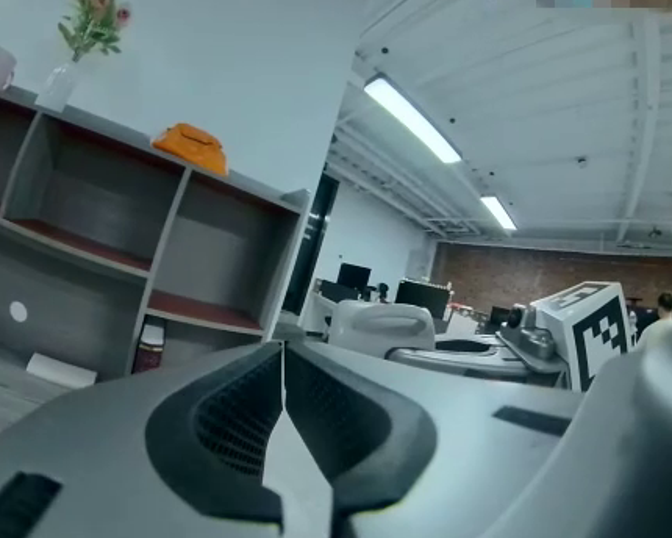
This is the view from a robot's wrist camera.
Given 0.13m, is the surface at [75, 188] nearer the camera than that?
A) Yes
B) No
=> B
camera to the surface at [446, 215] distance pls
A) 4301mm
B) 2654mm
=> A
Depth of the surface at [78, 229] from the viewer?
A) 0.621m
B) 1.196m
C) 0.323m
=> C
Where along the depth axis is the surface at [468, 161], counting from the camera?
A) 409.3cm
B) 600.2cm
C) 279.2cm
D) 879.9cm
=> C
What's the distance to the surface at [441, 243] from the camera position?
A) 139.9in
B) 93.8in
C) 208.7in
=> C
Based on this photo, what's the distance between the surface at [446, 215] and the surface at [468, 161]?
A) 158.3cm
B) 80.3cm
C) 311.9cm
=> A
